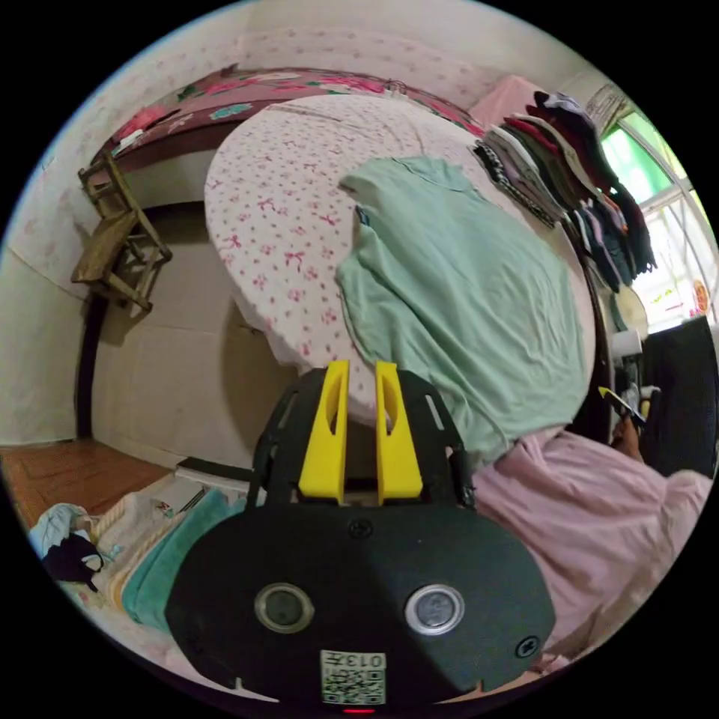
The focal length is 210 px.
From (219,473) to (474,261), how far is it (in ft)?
3.212

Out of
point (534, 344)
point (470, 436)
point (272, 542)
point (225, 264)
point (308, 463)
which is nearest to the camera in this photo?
point (272, 542)

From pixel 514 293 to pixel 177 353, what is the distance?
1.124 metres

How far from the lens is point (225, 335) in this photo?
76.6cm

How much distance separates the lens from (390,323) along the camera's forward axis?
8.46 inches

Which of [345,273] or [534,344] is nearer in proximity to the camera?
[345,273]

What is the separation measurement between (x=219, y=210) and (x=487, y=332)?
1.252 ft

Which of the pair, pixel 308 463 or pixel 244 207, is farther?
pixel 244 207

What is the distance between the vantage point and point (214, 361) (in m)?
0.741

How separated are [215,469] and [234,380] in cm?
37.0

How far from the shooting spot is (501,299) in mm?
271

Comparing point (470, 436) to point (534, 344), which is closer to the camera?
point (470, 436)

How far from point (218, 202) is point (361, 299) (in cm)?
23.4

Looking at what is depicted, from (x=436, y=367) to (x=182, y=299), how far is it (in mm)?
1072

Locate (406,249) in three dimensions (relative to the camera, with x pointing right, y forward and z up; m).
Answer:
(0.054, 0.234, 0.142)

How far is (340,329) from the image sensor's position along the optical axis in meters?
0.201

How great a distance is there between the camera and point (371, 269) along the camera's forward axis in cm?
22.0

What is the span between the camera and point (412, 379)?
10.5 cm

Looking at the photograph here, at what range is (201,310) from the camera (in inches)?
29.27

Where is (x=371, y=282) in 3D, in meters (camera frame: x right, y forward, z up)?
(0.010, 0.216, 0.088)

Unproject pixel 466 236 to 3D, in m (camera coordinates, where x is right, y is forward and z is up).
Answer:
(0.165, 0.273, 0.203)

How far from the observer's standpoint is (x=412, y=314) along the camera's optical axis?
0.733 feet

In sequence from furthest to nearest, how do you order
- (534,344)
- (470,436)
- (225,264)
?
(534,344) > (470,436) > (225,264)
